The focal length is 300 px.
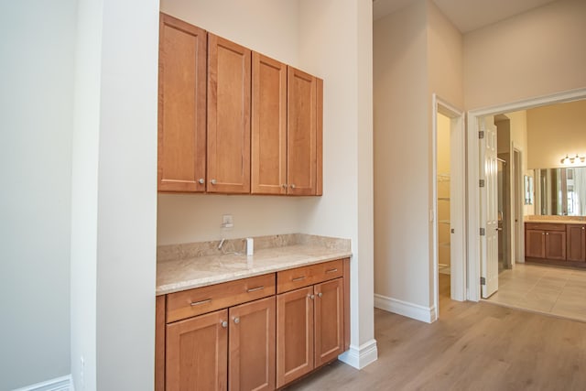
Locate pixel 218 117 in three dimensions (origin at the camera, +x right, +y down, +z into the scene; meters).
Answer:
(-0.47, -0.49, 1.92)

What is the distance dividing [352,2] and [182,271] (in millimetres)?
2329

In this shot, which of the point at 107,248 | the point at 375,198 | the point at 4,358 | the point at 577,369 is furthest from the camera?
the point at 375,198

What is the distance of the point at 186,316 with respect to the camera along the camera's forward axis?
149 cm

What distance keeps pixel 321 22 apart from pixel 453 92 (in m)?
2.06

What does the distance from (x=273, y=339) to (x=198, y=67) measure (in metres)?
1.71

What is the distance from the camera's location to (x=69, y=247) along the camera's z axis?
1980 mm

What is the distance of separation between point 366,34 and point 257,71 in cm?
101

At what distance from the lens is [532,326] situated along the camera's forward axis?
3.09 m

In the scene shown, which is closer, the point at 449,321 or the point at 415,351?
the point at 415,351

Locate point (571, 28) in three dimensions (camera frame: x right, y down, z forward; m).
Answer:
(2.96, -1.77, 3.22)

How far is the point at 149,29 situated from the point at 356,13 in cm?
162

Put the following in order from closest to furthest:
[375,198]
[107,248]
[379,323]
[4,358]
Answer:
[107,248] < [4,358] < [379,323] < [375,198]

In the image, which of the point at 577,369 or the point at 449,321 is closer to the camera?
the point at 577,369

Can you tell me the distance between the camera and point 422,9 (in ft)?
10.7

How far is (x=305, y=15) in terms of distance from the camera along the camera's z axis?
280cm

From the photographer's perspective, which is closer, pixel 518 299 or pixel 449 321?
pixel 449 321

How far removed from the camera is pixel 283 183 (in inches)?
90.5

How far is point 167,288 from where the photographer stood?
4.68 ft

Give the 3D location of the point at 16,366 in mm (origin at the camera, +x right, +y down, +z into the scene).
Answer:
(-1659, 1025, 1816)

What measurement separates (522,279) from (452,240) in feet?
7.16

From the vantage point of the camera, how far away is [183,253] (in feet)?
6.85

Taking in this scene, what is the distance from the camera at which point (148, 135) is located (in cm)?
142
